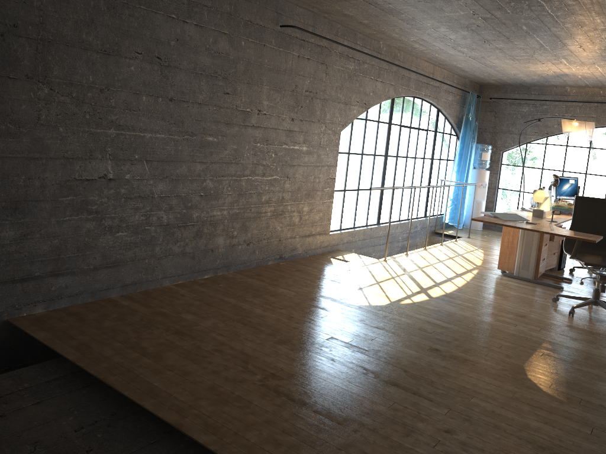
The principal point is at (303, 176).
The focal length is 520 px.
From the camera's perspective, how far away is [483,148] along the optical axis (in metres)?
8.91

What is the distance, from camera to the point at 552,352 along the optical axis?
3574 mm

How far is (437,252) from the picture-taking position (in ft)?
21.8

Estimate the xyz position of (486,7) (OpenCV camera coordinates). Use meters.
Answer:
(1.54, -1.41, 4.36)

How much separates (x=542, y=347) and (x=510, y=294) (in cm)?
137

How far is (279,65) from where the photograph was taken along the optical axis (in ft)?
16.0

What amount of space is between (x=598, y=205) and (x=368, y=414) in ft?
11.2

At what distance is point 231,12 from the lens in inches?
170

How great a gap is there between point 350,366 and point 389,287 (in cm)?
185

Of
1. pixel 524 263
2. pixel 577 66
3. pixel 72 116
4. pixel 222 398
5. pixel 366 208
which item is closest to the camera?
pixel 222 398

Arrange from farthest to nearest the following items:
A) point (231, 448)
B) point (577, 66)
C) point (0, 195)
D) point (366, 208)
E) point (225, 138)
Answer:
point (366, 208) → point (577, 66) → point (225, 138) → point (0, 195) → point (231, 448)

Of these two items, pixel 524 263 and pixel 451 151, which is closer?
pixel 524 263

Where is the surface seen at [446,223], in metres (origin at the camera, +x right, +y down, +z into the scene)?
(2.43, 0.80, 8.85)

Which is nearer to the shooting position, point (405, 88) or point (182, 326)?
point (182, 326)

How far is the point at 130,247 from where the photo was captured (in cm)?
383

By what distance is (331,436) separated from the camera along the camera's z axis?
90.1 inches

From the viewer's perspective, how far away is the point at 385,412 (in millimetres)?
2543

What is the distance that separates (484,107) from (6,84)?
7948mm

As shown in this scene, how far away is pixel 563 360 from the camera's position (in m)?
3.46

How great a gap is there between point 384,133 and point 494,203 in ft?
84.1

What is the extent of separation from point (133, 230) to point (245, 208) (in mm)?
1192

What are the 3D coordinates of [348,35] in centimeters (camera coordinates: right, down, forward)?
(50, -155, 574)

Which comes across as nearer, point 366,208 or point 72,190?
point 72,190
